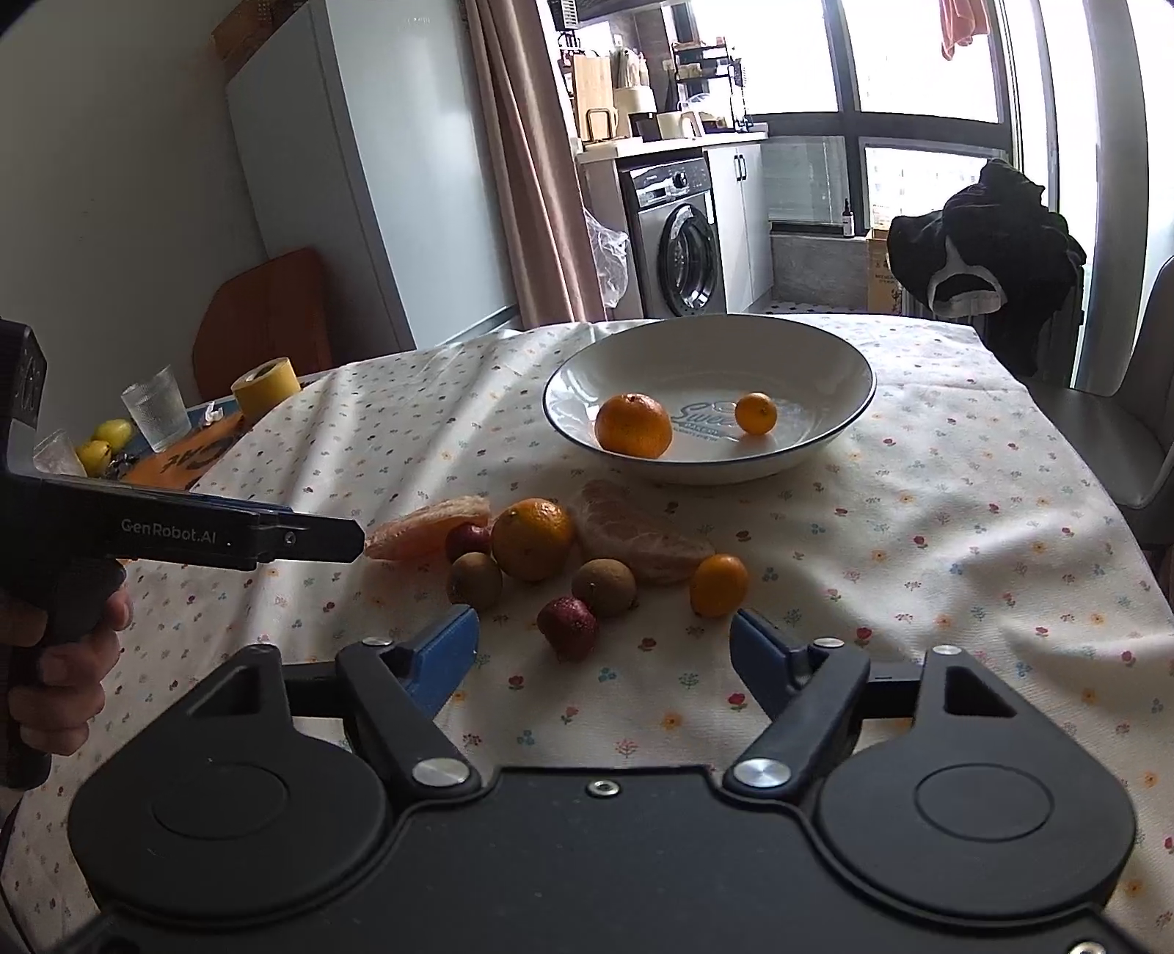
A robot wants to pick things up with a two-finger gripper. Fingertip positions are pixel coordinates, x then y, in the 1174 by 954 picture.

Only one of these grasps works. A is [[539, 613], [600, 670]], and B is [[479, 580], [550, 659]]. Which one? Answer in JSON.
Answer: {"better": "A", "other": "finger_hits_object"}

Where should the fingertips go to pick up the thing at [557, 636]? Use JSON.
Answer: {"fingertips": [[529, 619], [618, 660]]}

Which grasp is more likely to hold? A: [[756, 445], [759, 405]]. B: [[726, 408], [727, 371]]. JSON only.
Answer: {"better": "A", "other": "misses"}

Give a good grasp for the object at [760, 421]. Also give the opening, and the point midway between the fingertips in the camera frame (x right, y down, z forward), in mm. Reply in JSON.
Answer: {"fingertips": [[698, 423], [814, 424]], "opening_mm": 71, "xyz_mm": [92, -36, 318]}

